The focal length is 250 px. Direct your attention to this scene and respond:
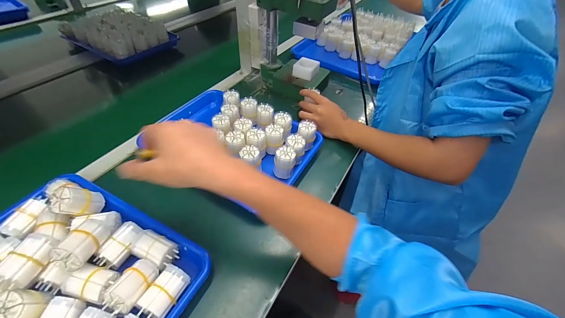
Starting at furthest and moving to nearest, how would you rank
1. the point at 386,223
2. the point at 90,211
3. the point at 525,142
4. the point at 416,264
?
the point at 386,223, the point at 525,142, the point at 90,211, the point at 416,264

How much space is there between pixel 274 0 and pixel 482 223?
2.349 ft

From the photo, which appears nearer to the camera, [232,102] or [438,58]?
[438,58]

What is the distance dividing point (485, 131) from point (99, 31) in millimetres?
1038

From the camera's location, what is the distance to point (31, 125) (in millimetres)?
1312

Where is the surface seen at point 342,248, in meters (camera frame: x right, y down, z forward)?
(0.071, 0.105, 0.296)

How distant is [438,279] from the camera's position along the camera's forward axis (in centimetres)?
23.3

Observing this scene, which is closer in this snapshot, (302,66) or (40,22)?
(302,66)

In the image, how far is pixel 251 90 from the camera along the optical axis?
0.712m

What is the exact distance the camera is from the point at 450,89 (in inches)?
15.60

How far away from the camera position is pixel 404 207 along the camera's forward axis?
583mm

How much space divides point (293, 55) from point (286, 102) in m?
0.263

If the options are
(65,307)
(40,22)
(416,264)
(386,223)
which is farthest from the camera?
(40,22)

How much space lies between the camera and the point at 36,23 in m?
1.045

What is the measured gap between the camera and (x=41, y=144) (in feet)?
4.473

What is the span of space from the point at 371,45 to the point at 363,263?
2.526ft

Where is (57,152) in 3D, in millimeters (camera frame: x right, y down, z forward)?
(-1307, -38, 1456)

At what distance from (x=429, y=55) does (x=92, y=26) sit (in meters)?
0.980

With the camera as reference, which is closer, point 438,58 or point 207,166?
point 207,166

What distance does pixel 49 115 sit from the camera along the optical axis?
137.4cm

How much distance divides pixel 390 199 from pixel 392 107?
0.720ft

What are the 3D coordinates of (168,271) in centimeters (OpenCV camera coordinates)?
(-15.0, 14.9, 33.1)

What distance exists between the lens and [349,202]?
67.9 centimetres
